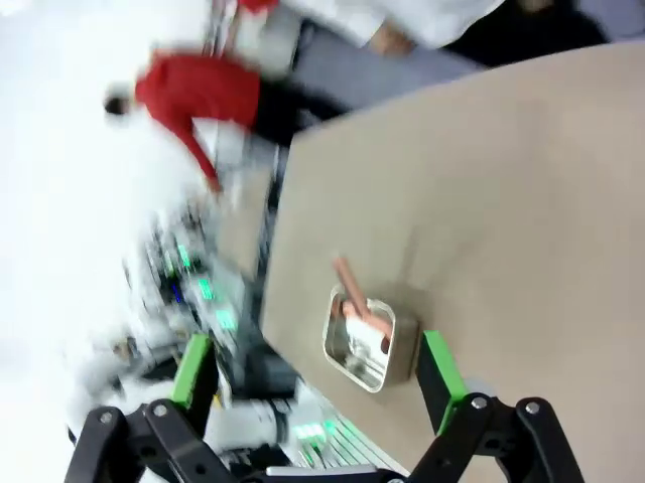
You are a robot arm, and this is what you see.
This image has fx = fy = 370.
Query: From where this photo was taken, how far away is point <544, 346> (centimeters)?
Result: Estimated at 32.8 centimeters.
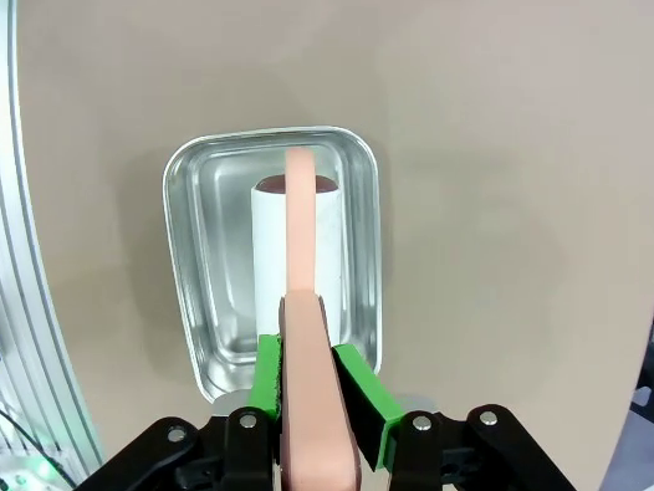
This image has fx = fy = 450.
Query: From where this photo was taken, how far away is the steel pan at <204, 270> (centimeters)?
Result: Estimated at 31.6 centimeters.
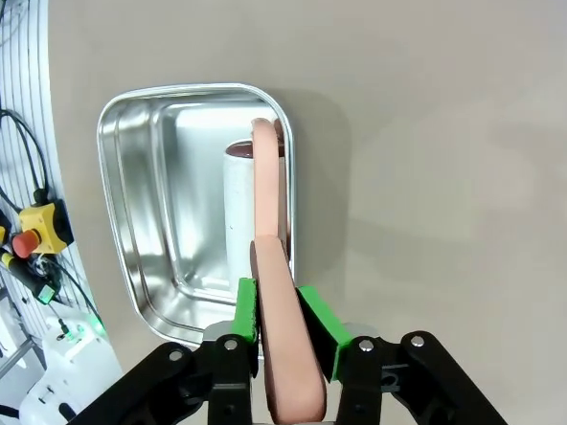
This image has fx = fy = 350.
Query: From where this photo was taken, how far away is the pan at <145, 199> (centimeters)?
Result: Estimated at 25.0 centimeters.
